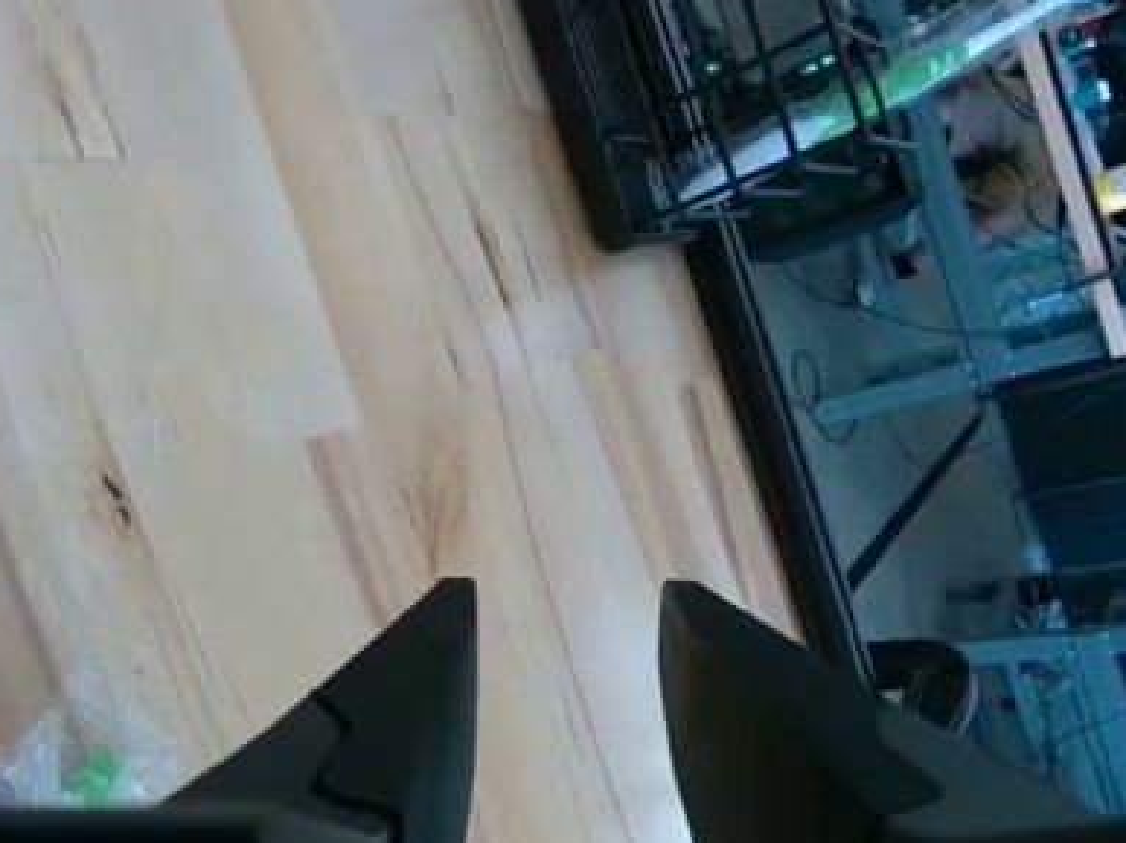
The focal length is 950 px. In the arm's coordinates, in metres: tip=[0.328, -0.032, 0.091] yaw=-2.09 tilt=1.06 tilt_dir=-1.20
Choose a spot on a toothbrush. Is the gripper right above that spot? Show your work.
Toothbrush: at (923, 71)
Going straight down, the gripper lands at: (101, 698)
Error right in the image ≈ 0.213 m
Error up in the image ≈ 0.232 m
Image right, in the arm's axes = (cos(yaw), sin(yaw)) = (cos(-2.09), sin(-2.09)) = (-0.496, -0.868)
Image up, in the arm's axes = (-sin(yaw), cos(yaw)) = (0.868, -0.496)
Move = error right × image right + error up × image up = 0.213 × (-0.496, -0.868) + 0.232 × (0.868, -0.496) = (0.096, -0.300) m
New position = tip + move = (0.328, -0.032) + (0.096, -0.300) = (0.424, -0.332) m
Length of the move = √(0.096² + (-0.300)²) = 0.315 m
Lined up (within 0.02 m)? 0.315 ≥ 0.02, so no
